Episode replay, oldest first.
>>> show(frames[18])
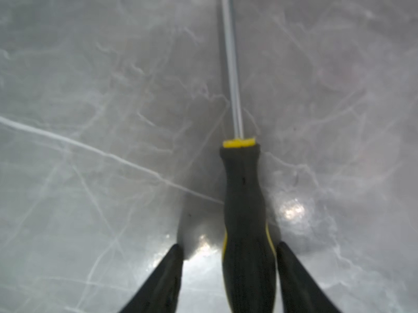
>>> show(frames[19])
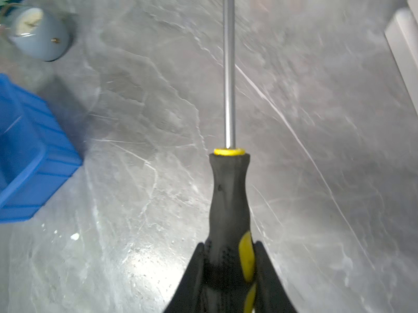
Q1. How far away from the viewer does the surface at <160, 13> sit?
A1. 13.3 in

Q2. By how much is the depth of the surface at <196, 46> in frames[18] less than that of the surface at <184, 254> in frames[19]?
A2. 5.7 in

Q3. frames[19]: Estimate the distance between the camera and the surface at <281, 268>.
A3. 7.4 in

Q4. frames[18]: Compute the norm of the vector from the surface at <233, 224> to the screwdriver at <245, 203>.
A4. 0.4 in

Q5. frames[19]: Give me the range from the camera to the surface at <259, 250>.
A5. 3.0 in

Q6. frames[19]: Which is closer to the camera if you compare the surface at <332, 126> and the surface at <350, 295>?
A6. The surface at <350, 295>

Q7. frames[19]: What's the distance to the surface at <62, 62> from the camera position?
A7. 14.9 in

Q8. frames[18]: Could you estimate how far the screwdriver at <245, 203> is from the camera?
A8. 2.8 in

